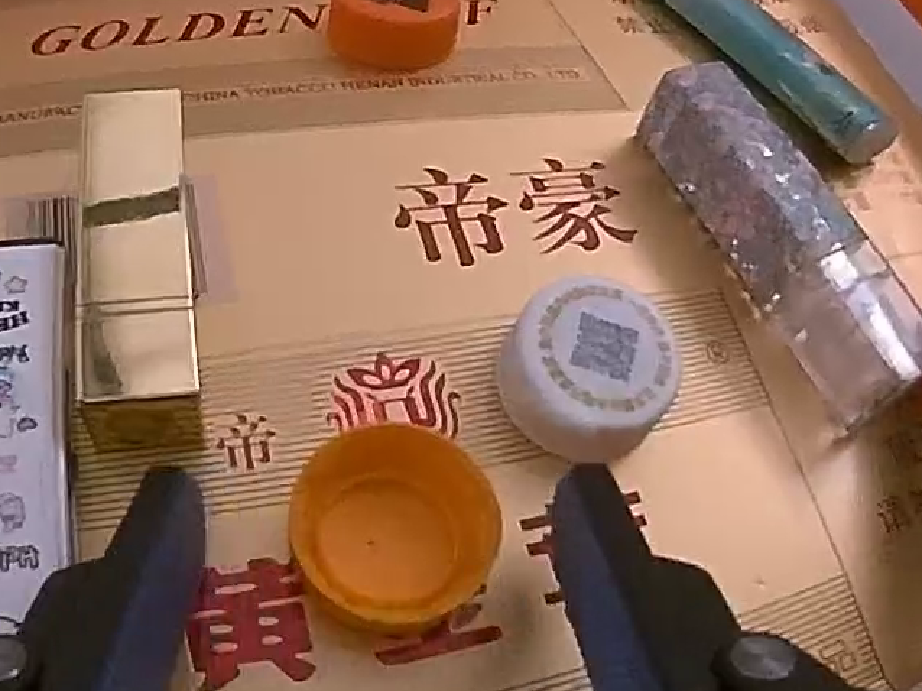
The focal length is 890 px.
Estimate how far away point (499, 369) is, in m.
0.15
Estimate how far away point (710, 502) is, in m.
0.14
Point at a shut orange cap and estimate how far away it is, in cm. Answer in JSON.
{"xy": [392, 15], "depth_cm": 18.9}
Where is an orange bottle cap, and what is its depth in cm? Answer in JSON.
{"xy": [396, 528], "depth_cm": 12.6}
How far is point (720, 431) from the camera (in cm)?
15.0
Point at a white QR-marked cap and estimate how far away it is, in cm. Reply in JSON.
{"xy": [591, 369], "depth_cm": 13.9}
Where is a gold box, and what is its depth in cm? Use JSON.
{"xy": [136, 260], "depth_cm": 13.3}
